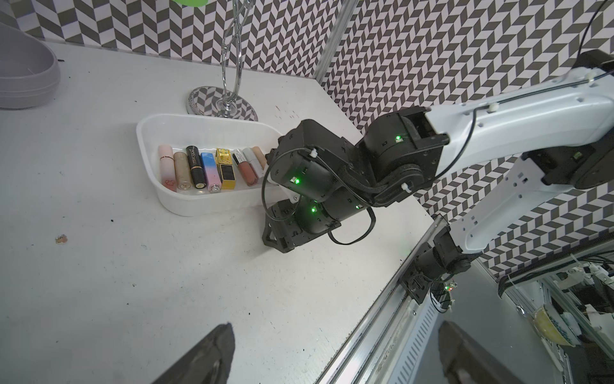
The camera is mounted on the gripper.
What's the range from the camera to the storage box located at (x=199, y=203)?
[A] 326 mm
[B] 629 mm
[A]
Depth-wise, which is further back, the surface at (x=402, y=247) or the surface at (x=85, y=133)?
[A] the surface at (x=402, y=247)
[B] the surface at (x=85, y=133)
[A]
What's the range from the camera to the surface at (x=504, y=342)?
[A] 260 mm
[B] 564 mm
[B]
From the camera, how far is the surface at (x=217, y=267)?
[A] 326 mm
[B] 615 mm
[A]
Guess how far the surface at (x=140, y=36) is from the lens.
[A] 1439 mm
[B] 837 mm
[C] 2476 mm
[D] 486 mm
[D]
what depth is the surface at (x=346, y=300) at
[A] 669 mm
[B] 409 mm
[B]
